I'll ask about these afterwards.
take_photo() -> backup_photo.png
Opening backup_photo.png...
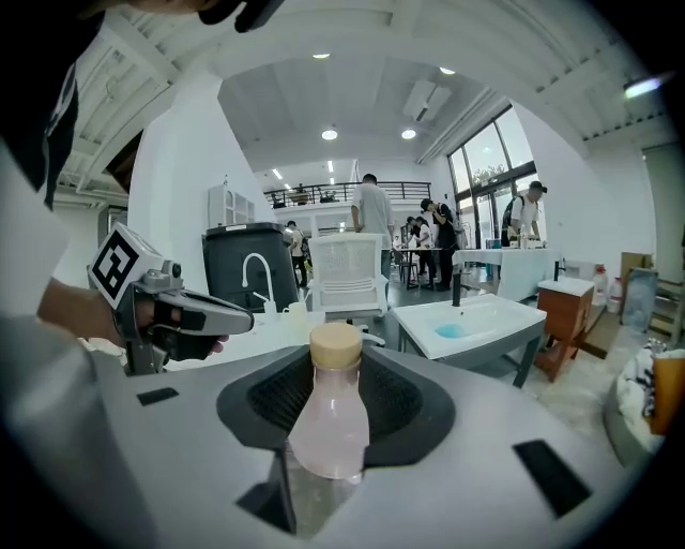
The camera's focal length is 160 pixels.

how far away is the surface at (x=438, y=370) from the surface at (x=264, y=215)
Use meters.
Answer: 4.17 m
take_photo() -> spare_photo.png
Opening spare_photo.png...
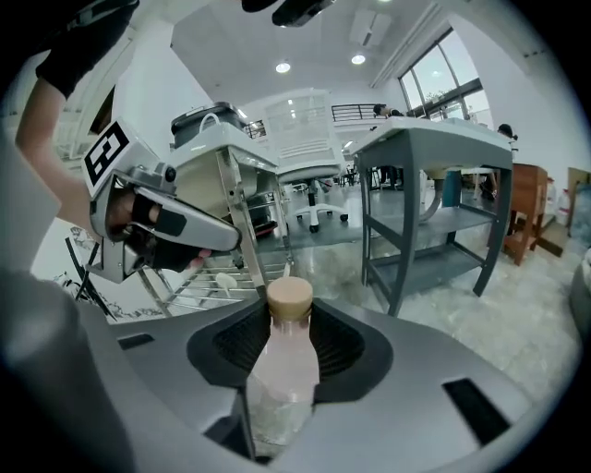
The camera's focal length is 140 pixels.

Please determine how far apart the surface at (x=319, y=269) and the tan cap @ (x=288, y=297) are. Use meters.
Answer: 0.77 m
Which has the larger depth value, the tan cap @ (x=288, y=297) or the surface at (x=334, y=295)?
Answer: The surface at (x=334, y=295)
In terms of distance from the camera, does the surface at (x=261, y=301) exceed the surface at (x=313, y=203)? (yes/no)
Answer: No
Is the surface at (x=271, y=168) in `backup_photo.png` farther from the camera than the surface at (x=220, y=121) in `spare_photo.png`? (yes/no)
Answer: Yes
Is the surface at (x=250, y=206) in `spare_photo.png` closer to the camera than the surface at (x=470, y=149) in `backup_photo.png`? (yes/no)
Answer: Yes
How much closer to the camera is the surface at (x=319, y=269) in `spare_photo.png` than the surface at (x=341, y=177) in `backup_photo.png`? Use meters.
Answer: 5.19 m
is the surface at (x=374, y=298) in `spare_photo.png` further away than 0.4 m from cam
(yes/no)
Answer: Yes
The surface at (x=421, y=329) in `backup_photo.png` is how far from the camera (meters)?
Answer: 0.59 m
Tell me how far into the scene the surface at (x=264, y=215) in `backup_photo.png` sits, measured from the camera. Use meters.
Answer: 3.56 m
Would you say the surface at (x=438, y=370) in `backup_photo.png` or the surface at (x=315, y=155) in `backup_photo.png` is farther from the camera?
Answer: The surface at (x=315, y=155) in `backup_photo.png`
